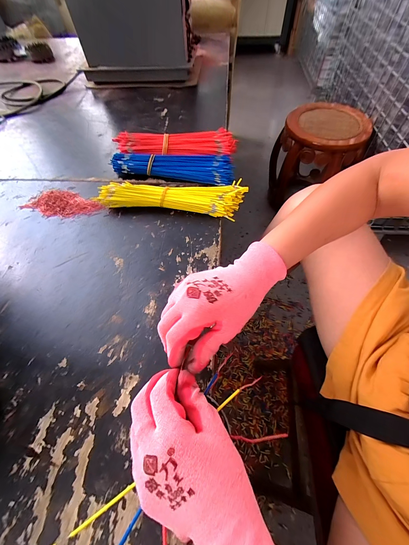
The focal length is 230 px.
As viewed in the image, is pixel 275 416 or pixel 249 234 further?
pixel 249 234

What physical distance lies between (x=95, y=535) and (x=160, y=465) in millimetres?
139

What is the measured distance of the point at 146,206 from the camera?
42.4 centimetres

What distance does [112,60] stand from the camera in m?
0.691

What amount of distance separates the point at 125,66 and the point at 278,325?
100.9 cm

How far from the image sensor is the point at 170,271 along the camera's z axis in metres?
0.358

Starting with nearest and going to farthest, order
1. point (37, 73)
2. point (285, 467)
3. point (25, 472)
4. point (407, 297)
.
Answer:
point (25, 472)
point (407, 297)
point (285, 467)
point (37, 73)

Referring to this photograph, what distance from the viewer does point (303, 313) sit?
895mm

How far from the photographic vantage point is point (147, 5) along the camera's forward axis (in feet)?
1.876

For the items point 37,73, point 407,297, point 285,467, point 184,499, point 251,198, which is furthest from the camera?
point 251,198

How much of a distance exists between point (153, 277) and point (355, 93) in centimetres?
125.3

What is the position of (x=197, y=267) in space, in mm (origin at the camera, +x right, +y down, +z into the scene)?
(-10, -8, 358)

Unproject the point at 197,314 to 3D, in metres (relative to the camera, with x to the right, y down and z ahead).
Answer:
(-0.006, 0.039, 0.210)

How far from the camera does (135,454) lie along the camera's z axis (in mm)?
182

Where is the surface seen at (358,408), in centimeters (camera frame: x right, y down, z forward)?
(20.7, 18.3, 30.5)

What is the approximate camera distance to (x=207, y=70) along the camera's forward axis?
30.94 inches

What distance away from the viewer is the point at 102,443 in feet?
0.818

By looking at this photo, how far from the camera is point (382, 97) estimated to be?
2.729ft

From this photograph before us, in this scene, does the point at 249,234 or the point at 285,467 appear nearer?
the point at 285,467

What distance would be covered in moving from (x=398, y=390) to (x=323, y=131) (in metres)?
0.910

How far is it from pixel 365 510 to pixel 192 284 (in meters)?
0.352

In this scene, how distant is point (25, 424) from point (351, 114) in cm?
129.7
